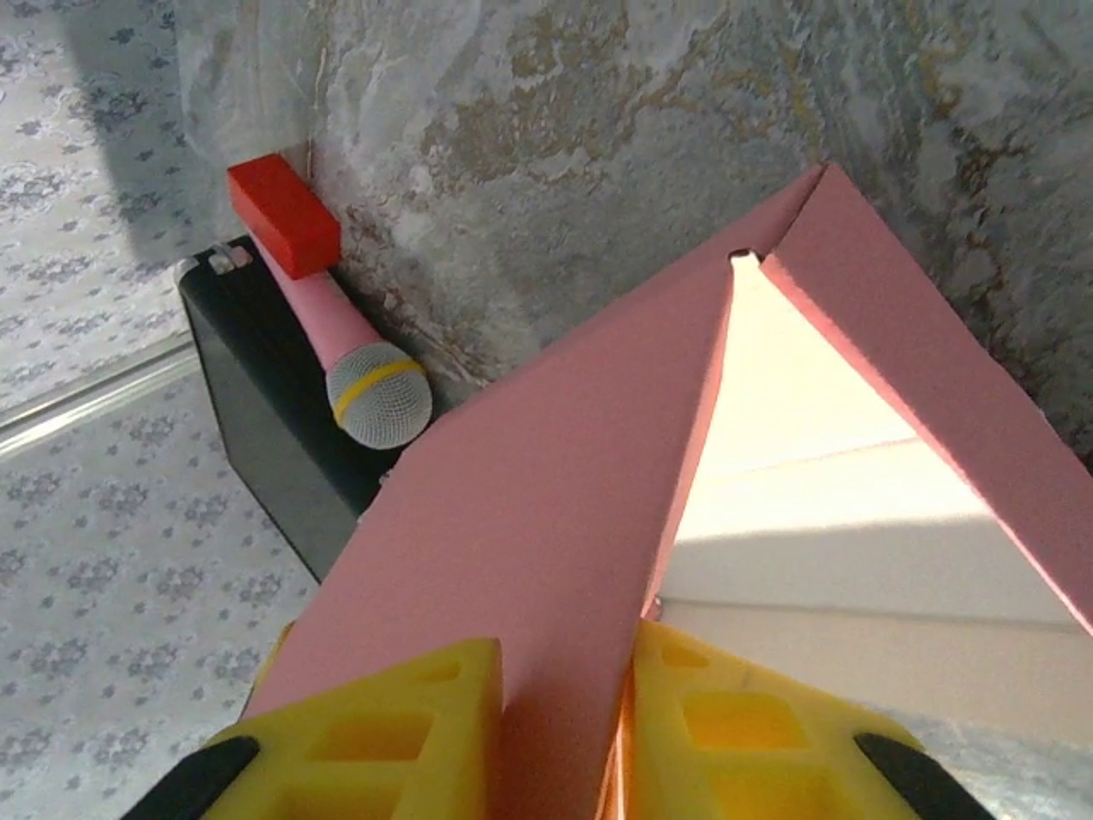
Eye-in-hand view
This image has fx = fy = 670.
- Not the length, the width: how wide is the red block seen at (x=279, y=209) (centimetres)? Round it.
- 4 cm.
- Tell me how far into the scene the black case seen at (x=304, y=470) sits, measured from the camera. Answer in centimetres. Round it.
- 39 cm.
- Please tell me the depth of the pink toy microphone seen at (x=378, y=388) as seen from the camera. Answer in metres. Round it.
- 0.33 m.
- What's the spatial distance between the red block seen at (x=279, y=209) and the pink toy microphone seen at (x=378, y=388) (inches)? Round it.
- 4 in.
